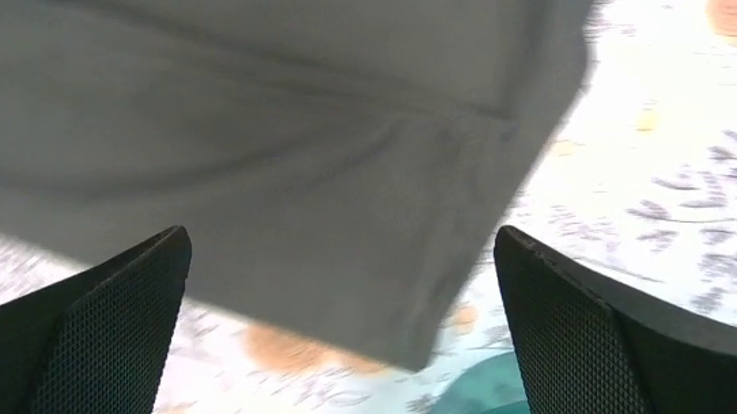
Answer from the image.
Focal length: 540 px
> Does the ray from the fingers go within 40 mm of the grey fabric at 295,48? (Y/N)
Y.
